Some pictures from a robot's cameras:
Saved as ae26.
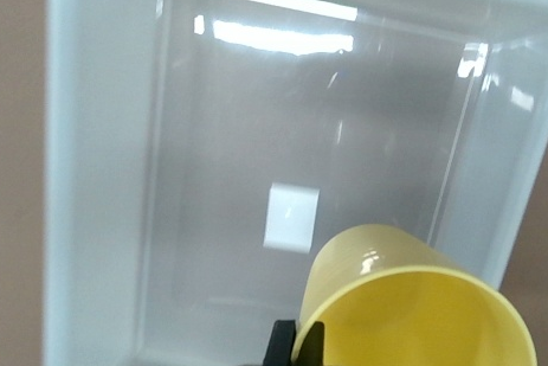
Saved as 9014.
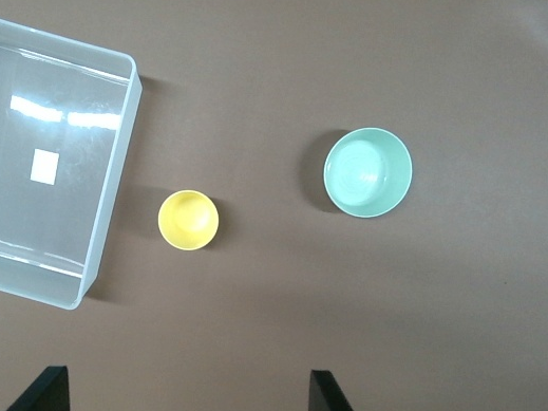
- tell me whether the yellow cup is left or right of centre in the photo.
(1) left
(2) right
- (1)
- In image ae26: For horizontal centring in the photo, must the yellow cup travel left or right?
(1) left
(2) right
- (1)
